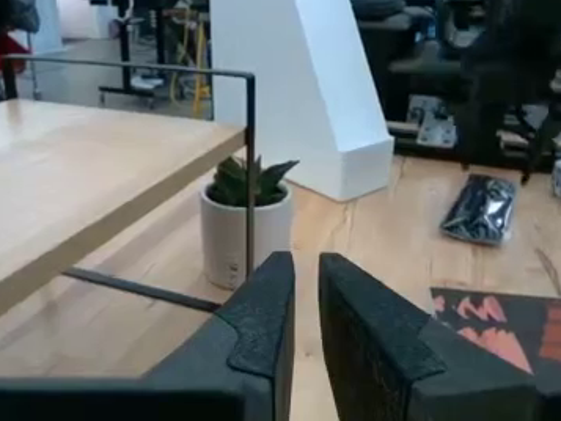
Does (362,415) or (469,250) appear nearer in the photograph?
(362,415)

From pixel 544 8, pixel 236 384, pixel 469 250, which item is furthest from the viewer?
pixel 469 250

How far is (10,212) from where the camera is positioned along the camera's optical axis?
210 millimetres

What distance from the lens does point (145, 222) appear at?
0.515 meters

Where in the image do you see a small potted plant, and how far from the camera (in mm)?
[236, 222], 395 mm

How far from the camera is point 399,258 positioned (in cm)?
46.8

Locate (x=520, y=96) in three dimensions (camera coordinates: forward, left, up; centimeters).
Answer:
(42.7, -20.1, 9.6)

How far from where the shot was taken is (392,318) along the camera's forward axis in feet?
0.246

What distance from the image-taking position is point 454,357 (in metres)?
0.064

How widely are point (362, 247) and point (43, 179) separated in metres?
0.312

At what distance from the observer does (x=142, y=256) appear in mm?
455

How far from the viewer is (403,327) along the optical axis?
0.237 feet

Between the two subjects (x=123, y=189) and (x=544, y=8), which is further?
(x=544, y=8)

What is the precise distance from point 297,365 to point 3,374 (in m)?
0.186

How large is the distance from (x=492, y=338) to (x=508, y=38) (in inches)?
9.79

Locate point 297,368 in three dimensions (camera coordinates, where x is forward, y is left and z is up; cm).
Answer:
(33.5, -1.1, -10.2)

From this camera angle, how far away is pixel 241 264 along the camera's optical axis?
41.1cm

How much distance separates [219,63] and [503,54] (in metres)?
0.378
